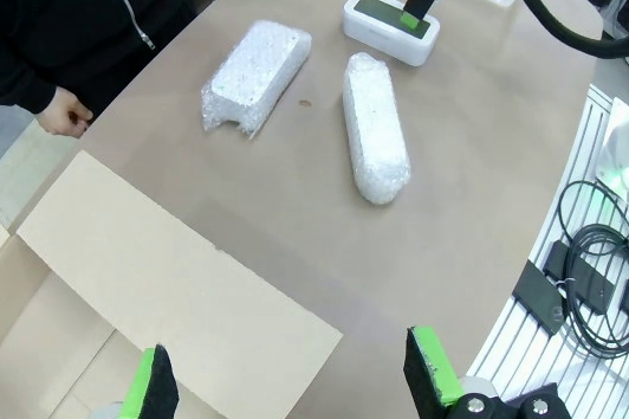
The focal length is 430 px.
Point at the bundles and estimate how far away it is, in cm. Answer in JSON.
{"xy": [257, 76], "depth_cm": 51.7}
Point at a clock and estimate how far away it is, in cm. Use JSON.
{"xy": [393, 26], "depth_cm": 53.3}
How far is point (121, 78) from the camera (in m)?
0.689
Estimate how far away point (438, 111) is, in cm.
54.0
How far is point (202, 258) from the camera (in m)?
0.395
